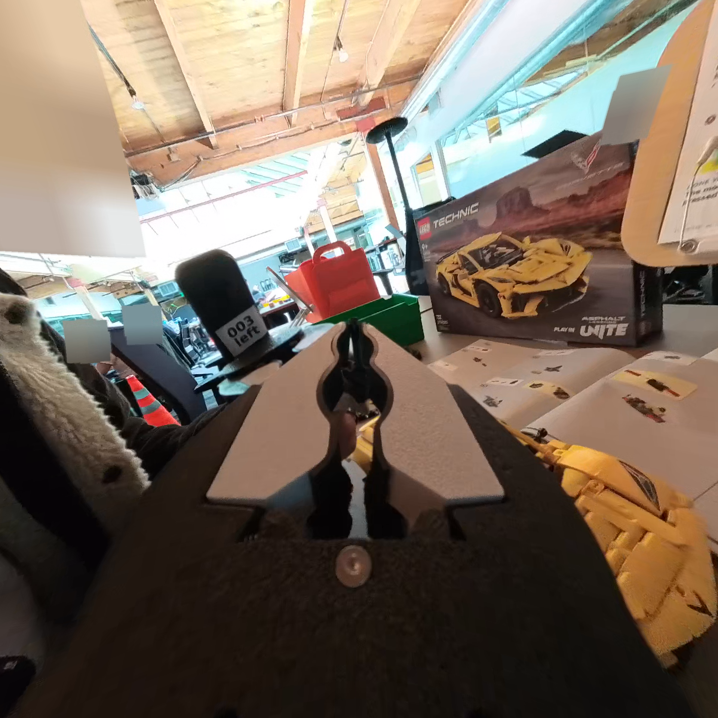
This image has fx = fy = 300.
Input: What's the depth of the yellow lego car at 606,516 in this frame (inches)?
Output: 6.8 in or so.
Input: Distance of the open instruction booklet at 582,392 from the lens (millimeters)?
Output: About 308 mm.
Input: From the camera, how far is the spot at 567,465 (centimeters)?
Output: It's roughly 20.8 cm from the lens.
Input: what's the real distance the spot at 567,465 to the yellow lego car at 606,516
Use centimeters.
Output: It comes to 3.9 cm.
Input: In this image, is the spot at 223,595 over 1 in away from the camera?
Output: yep
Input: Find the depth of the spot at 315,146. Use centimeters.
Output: Close to 488.3 cm.
